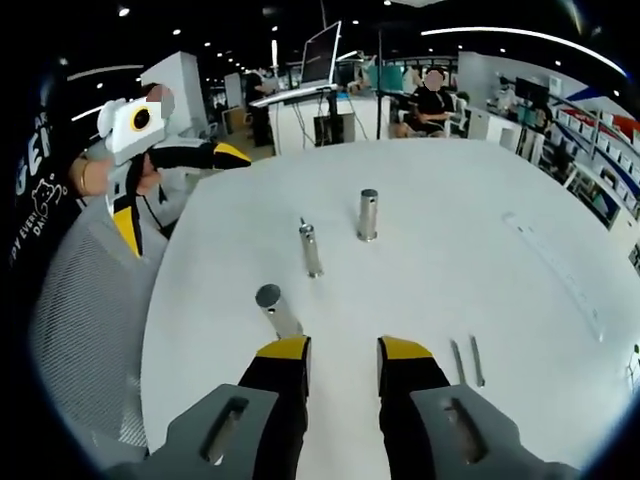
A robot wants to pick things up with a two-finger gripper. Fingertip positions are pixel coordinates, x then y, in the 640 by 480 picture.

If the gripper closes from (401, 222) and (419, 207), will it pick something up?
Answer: No

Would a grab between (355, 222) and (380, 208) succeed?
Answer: Yes

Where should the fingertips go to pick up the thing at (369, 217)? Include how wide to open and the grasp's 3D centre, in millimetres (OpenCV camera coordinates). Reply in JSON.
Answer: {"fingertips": [[351, 214], [385, 216]], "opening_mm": 41, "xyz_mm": [42, -34, 247]}

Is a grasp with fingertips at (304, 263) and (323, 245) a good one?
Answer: Yes

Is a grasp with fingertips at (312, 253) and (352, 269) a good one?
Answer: No

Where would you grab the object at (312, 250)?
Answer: [[293, 255], [328, 249]]

